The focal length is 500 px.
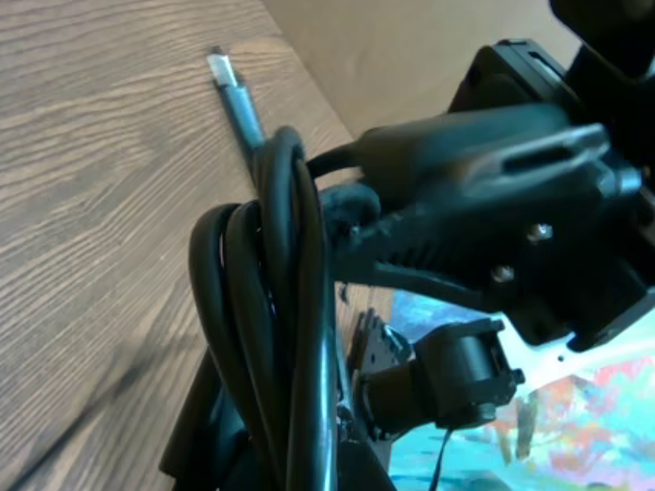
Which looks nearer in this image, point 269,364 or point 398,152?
point 269,364

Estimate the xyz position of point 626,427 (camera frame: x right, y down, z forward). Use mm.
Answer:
(682, 415, 1134)

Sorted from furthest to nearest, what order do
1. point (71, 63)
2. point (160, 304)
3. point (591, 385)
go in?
point (591, 385) → point (71, 63) → point (160, 304)

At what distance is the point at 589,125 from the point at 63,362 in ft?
0.957

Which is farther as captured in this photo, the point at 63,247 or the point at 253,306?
the point at 63,247

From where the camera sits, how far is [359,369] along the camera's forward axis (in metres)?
0.529

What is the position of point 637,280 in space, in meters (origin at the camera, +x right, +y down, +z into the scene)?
(0.093, 0.010, 0.151)

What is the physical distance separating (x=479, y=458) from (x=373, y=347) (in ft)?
2.960

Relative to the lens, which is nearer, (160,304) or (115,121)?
(160,304)

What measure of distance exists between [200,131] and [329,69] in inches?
18.00

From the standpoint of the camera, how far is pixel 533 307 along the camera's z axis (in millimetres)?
173

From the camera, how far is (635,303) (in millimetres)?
151

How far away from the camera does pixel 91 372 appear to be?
0.301m

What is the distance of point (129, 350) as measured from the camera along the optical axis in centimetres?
33.1

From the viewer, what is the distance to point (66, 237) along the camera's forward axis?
33.0cm

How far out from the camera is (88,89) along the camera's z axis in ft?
1.349

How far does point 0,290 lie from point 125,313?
8.1 cm

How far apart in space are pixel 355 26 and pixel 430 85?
16.6cm

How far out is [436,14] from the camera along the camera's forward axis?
0.834 m

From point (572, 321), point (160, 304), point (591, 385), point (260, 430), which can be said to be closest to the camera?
point (260, 430)

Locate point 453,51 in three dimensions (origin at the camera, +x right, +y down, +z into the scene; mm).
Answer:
(214, -331, 856)

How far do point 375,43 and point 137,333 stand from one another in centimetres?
70.9

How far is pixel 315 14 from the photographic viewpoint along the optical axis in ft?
2.866
